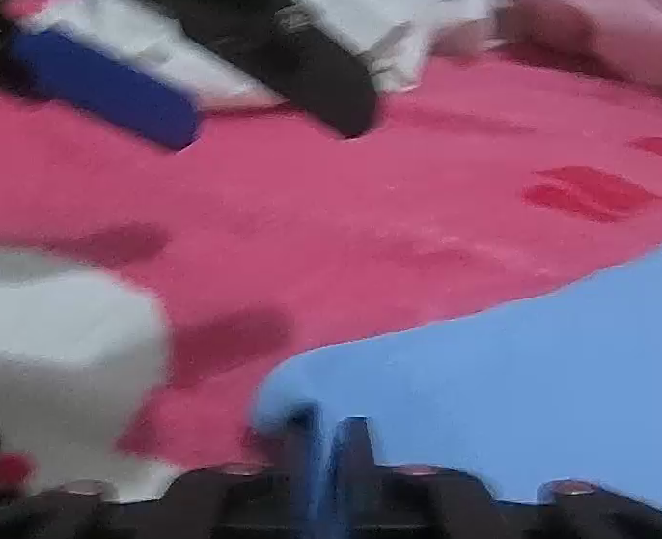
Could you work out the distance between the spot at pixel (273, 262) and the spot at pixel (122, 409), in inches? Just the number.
3.0

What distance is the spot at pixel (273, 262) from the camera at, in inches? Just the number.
8.7

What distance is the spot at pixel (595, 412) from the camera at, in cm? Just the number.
18.7

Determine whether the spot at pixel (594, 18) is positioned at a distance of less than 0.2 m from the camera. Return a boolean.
false

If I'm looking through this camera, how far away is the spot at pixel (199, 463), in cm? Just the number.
15.3

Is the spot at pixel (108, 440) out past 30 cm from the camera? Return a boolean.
false

